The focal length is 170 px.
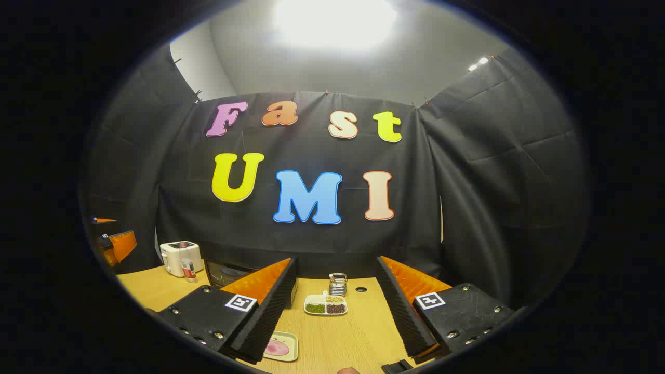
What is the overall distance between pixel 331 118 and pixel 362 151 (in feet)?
1.076

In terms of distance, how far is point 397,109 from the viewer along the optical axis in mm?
1075

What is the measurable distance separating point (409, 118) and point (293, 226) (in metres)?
1.164

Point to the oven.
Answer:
(229, 272)

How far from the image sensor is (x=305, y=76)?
1889mm

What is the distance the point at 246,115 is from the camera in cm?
89.8

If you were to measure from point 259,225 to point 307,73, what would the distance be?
237.3 centimetres

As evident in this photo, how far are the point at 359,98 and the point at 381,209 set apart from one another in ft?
3.016

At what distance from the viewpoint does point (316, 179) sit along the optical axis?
32.41 inches

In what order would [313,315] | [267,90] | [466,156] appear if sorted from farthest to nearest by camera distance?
[267,90], [466,156], [313,315]

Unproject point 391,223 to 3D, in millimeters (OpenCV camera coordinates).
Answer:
(297, 193, 812)

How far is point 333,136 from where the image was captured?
0.914 meters

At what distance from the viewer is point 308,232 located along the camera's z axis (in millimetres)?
754

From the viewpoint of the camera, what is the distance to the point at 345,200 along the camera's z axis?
813mm

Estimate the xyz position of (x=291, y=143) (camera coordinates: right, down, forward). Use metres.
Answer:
(-0.234, -0.298, 0.869)

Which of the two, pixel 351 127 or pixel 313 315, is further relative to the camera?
pixel 351 127

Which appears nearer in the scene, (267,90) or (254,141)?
(254,141)

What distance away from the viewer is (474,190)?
66.6 centimetres
